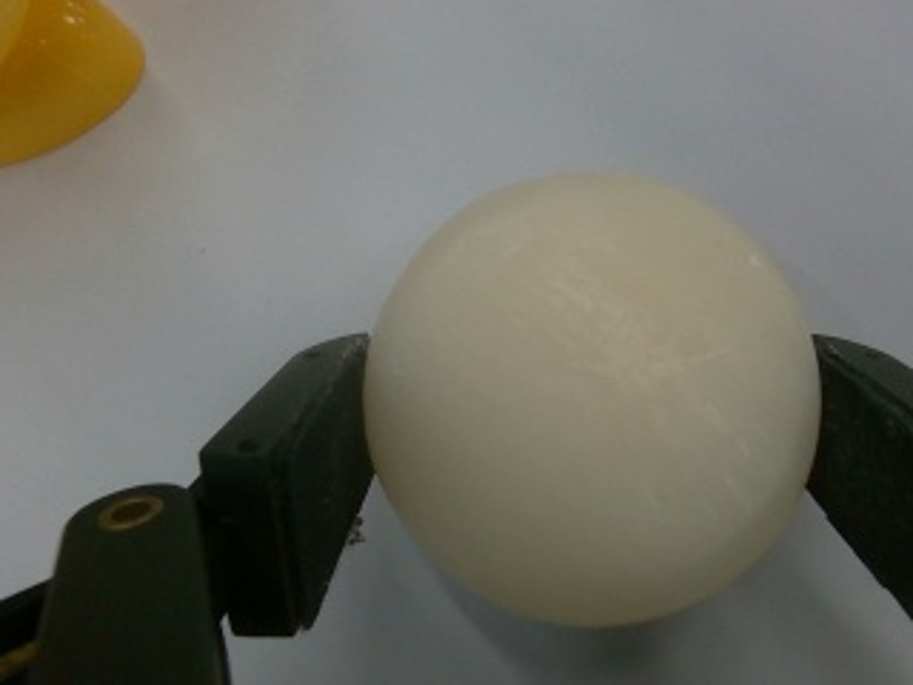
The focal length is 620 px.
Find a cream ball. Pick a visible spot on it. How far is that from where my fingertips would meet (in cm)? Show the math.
Where the fingertips would meet: pixel (584, 378), depth ≈ 11.2 cm
Cream ball: pixel (592, 392), depth ≈ 7.5 cm
Ahead = object depth - fingertip depth = 7.5 - 11.2 = -3.7 cm
Right of the fingertips ≈ -0.2 cm
Down from the fingertips ≈ 0.0 cm
Straight-line distance = sqrt(ahead^2 + right^2 + down^2) = sqrt((-3.7)^2 + (-0.2)^2 + 0.0^2) = 3.7 cm
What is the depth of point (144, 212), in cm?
12.9
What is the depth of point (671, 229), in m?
0.081
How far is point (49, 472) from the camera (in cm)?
11.7
